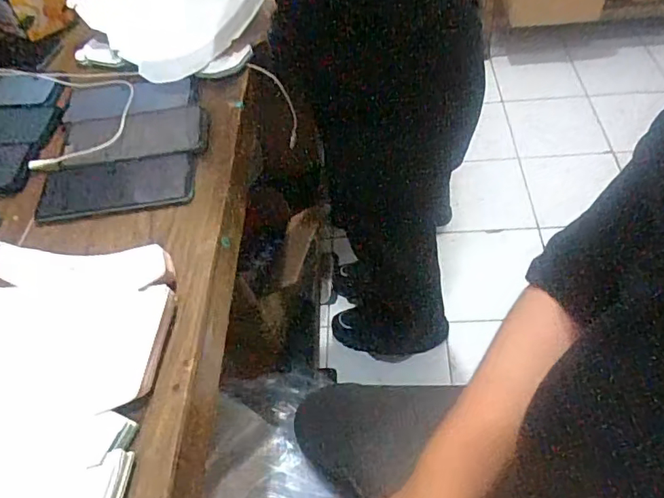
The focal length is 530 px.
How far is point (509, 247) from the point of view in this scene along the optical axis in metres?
1.472

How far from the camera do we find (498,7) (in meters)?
1.637

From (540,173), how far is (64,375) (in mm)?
1456

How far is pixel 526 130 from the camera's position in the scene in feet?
5.365

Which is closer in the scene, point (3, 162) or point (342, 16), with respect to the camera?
point (3, 162)

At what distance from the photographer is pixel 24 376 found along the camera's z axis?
0.447 metres

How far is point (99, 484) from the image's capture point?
0.378 meters

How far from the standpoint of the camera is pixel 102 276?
483 millimetres

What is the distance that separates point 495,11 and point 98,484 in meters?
1.724

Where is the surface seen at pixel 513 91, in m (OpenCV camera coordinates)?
(0.611, -0.528, 1.732)

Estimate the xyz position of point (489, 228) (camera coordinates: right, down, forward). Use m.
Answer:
(0.445, -0.057, 1.461)

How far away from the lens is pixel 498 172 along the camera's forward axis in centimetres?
157.1

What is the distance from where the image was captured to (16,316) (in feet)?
1.555

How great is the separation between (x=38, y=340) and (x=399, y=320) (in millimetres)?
905

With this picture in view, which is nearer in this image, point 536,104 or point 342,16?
point 342,16

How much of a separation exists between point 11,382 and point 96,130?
0.306 metres

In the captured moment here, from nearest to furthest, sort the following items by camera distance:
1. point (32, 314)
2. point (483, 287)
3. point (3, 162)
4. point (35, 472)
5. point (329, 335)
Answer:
point (35, 472)
point (32, 314)
point (3, 162)
point (329, 335)
point (483, 287)

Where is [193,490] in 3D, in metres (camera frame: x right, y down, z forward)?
(-0.192, 0.338, 0.746)

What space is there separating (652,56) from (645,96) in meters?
0.203

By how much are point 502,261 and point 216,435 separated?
3.207ft

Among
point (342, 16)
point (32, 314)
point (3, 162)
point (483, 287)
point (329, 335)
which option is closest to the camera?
point (32, 314)

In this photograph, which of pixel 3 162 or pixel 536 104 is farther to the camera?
pixel 536 104

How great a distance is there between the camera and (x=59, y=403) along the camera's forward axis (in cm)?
43.0
